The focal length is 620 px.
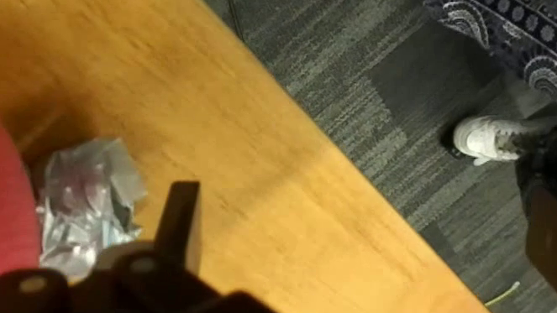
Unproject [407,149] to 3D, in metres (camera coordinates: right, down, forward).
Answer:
(0.301, -0.017, 1.469)

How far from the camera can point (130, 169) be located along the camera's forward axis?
20.3cm

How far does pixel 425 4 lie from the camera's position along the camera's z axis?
4.045 feet

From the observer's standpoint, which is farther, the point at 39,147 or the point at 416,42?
the point at 416,42

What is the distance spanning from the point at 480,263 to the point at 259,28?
38.44 inches

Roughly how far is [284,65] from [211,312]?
3.916ft

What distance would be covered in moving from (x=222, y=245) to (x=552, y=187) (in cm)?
14.0

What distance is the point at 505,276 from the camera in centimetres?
182.0

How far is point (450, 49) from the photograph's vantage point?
137.9 cm

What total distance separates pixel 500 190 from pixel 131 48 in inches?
62.20

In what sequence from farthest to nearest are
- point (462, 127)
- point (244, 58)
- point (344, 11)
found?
point (462, 127)
point (344, 11)
point (244, 58)

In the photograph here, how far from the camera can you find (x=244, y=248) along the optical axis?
264 mm

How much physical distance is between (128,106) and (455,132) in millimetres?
1325

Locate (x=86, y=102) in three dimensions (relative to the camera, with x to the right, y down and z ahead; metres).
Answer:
(-0.066, -0.019, 0.208)

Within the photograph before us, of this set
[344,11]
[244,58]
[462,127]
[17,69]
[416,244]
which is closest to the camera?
[17,69]

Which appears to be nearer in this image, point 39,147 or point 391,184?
point 39,147

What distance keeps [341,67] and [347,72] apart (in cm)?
2.0

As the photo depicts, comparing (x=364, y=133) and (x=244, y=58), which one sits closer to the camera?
(x=244, y=58)

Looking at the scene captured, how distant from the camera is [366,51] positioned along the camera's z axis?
1310mm

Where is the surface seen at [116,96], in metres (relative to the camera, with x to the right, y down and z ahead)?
(-0.057, -0.021, 0.211)

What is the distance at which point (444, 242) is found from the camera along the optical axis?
1666 millimetres

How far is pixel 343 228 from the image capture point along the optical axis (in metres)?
0.280

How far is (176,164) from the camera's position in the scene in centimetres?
23.3
